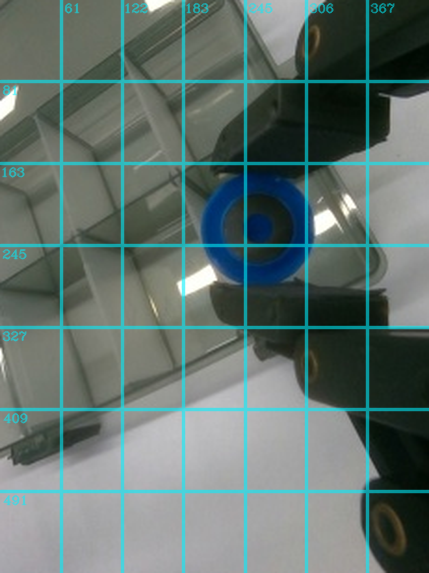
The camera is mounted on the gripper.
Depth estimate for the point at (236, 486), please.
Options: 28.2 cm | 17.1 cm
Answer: 17.1 cm
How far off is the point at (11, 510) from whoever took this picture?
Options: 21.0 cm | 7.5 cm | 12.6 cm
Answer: 21.0 cm
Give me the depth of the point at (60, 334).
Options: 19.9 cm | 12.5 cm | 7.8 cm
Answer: 19.9 cm
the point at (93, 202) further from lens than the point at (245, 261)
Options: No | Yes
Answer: Yes
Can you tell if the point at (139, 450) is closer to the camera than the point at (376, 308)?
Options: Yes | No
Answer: No
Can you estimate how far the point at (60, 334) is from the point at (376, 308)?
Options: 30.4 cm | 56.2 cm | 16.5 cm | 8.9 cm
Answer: 16.5 cm
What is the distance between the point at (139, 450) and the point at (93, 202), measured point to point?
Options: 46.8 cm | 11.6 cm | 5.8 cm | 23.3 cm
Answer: 11.6 cm
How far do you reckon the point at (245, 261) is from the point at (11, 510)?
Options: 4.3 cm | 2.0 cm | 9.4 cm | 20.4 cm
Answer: 20.4 cm
